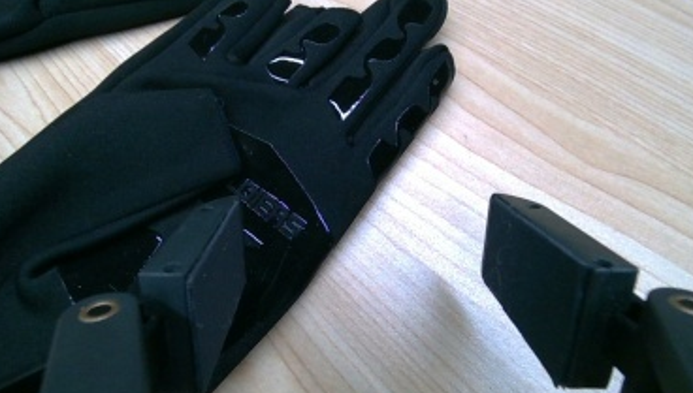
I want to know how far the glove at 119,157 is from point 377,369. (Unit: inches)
About 3.5 in, straight-line.

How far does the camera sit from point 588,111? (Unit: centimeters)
It's 15.6 cm away.

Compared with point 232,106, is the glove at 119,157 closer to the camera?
Yes

